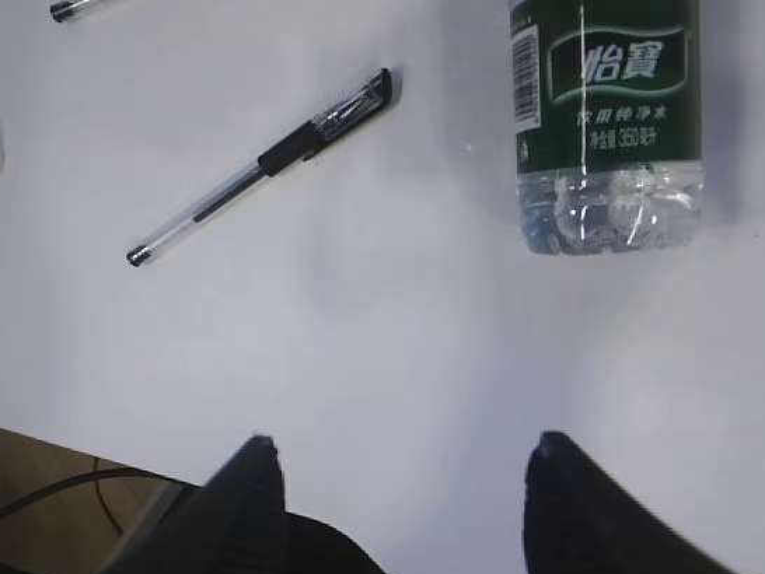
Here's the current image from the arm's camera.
How far do the arm's fingertips sit from the pen at (355, 111)? (Unit: cm) Answer in JSON.

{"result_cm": 19.4}

